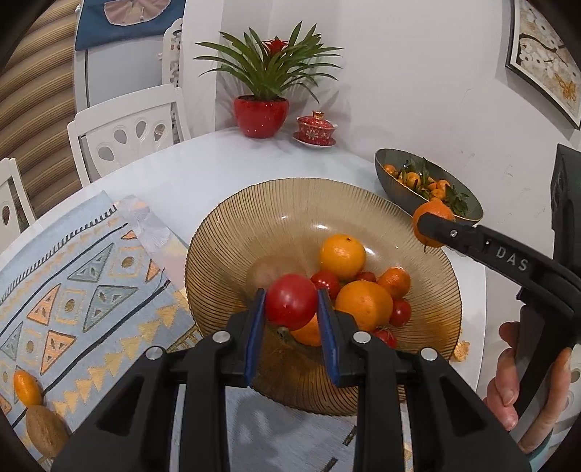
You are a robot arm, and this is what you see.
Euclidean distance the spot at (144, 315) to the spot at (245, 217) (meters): 0.16
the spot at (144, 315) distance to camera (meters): 0.18
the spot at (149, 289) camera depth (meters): 0.20
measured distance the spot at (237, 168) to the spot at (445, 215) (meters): 0.39
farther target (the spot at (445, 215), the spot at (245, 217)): spot at (245, 217)
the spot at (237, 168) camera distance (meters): 0.44
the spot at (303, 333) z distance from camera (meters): 0.18
